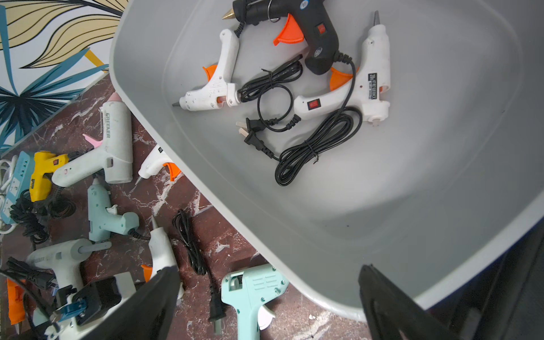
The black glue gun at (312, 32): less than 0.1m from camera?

no

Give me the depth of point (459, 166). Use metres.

0.19m

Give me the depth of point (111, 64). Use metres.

0.27m

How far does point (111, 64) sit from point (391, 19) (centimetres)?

38cm

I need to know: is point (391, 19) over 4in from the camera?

yes

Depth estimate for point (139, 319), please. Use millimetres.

69mm

